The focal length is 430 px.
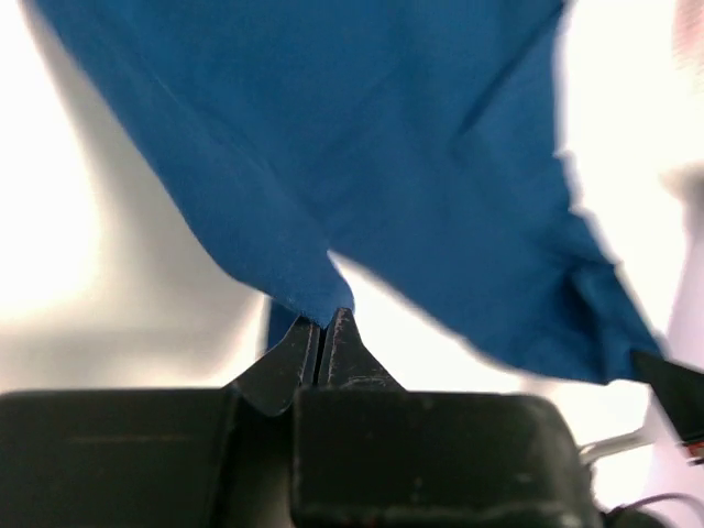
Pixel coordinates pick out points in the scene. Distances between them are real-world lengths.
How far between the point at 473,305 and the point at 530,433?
15.11 inches

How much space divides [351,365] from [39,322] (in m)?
0.224

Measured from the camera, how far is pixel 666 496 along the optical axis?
2.249 ft

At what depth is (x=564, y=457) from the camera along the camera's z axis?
32 mm

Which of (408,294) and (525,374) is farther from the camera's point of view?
(525,374)

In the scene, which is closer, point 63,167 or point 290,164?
point 63,167

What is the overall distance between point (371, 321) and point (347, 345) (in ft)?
0.832

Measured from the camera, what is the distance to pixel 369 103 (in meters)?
0.289

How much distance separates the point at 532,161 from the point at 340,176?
201 millimetres

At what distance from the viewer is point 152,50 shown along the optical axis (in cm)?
22.3

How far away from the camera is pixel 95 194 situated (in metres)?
0.244

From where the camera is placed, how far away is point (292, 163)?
0.910ft

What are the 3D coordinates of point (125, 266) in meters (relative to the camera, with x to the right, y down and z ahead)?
(-0.130, -0.001, 0.257)

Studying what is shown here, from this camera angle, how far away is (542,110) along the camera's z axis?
0.385 metres

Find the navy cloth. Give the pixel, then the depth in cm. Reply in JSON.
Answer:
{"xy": [418, 165], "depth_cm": 32.3}

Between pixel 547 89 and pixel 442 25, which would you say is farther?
pixel 547 89

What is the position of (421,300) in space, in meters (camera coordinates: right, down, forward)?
(0.068, 0.028, 0.374)

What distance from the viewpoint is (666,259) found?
66.9cm
